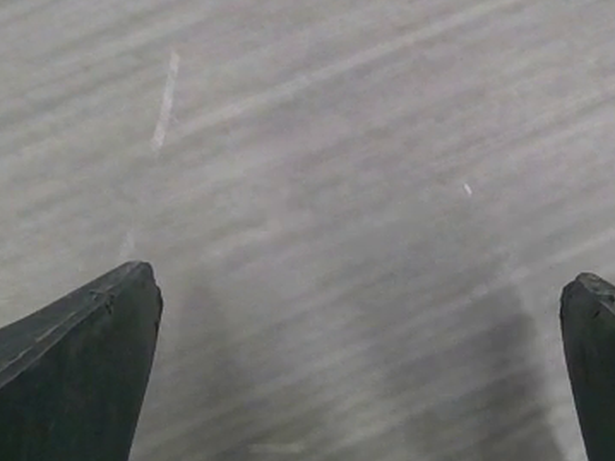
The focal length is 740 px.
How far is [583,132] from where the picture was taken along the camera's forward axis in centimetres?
19.1

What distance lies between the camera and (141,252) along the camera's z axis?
191mm

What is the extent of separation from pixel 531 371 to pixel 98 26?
0.151m

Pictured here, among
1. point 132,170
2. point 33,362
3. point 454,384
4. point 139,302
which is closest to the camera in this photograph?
point 33,362

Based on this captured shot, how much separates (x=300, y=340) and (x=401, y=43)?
8.7 cm

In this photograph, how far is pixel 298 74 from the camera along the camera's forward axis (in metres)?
0.204

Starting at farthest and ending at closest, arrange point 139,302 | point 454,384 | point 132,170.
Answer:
1. point 132,170
2. point 454,384
3. point 139,302

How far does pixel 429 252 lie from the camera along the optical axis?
0.184 m

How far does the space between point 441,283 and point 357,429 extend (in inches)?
1.58

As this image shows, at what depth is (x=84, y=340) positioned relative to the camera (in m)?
0.118

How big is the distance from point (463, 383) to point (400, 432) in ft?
0.062

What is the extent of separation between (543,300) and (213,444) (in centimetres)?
8.5

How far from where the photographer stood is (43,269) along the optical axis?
0.192 meters

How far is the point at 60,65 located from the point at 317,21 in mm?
73

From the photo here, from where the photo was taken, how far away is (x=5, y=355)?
0.103 metres

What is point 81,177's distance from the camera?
0.200 meters

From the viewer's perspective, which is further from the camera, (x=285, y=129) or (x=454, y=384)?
(x=285, y=129)

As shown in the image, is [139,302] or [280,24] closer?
[139,302]

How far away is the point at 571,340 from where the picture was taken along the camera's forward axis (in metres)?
0.140

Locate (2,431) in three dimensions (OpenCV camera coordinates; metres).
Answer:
(-0.036, 0.024, 0.093)

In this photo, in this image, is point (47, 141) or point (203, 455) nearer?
point (203, 455)

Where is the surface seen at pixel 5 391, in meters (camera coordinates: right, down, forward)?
(-0.036, 0.020, 0.094)

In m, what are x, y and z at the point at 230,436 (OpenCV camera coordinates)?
(-0.017, 0.047, 0.174)
